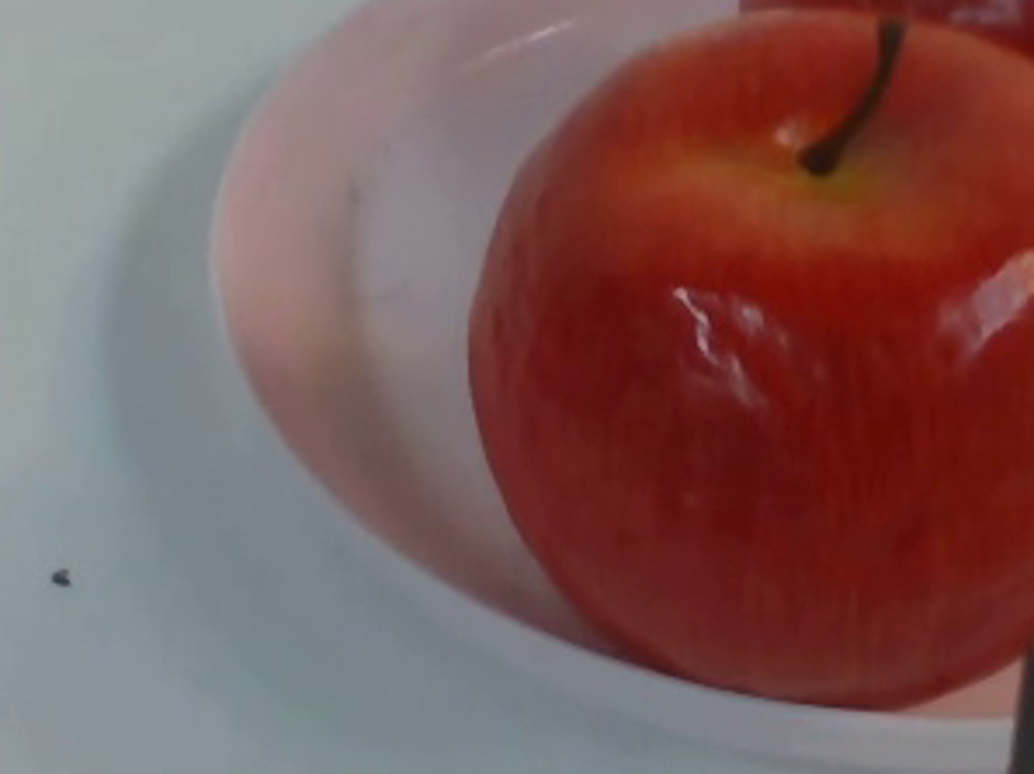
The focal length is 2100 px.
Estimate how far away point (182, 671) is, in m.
0.273
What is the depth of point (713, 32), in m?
0.244
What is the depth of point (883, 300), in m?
0.213
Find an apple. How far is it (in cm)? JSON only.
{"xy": [834, 307], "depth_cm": 21.3}
